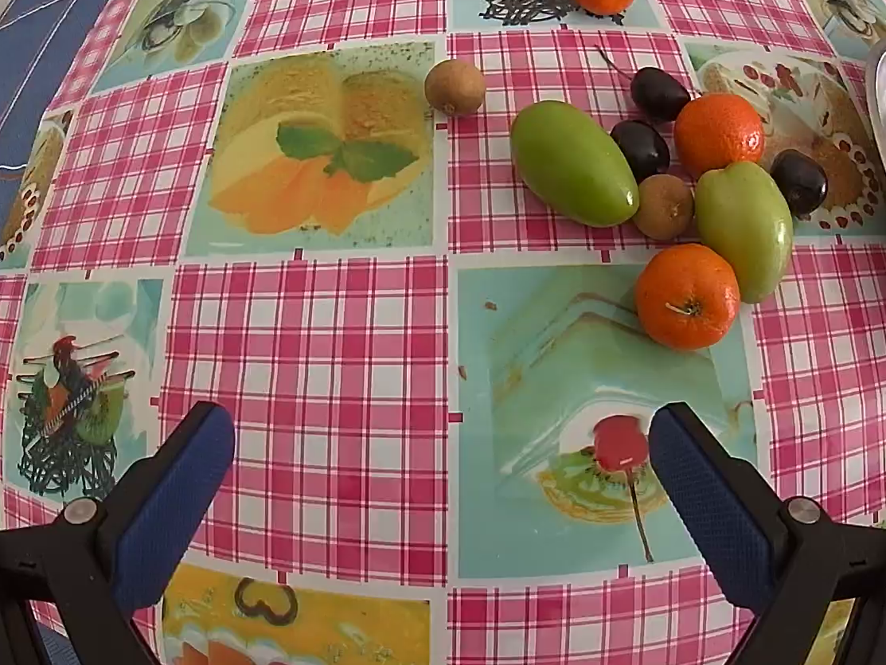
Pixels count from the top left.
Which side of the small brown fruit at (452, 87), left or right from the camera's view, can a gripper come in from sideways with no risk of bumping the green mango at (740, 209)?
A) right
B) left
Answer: B) left
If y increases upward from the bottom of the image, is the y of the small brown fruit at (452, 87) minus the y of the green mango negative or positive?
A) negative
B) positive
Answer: B) positive
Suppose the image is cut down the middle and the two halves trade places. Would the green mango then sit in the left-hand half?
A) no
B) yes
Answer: B) yes
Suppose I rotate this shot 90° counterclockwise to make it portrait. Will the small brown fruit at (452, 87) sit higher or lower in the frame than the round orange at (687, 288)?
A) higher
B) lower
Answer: B) lower
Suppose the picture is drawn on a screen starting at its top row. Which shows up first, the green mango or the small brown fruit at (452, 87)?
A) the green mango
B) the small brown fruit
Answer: B) the small brown fruit
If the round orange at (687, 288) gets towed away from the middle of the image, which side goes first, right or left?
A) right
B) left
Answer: A) right
